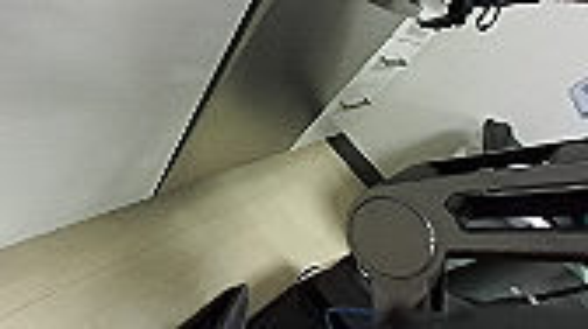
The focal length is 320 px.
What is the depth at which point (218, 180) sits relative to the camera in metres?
1.186

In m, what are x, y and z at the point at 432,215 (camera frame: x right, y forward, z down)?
(0.157, 0.363, 0.058)

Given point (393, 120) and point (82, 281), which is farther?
point (393, 120)

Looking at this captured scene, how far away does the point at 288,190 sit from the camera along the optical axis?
4.493 feet

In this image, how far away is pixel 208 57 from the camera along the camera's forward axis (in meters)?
0.561

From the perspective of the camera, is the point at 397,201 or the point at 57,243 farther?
the point at 57,243

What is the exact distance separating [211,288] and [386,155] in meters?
1.130

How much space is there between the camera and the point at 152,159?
729mm

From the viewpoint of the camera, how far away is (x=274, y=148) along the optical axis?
1.252 m

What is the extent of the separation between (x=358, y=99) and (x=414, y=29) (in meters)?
0.387

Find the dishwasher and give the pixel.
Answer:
[288, 96]

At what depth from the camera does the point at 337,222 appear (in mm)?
1417

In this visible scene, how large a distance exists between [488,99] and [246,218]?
1.127m

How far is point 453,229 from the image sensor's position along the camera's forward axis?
0.353 meters

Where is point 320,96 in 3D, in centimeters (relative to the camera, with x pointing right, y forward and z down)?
(8.9, 108.2, -23.2)

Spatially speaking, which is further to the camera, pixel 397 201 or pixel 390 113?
pixel 390 113

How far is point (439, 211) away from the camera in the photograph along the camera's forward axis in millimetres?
359

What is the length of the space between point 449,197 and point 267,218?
0.903 meters
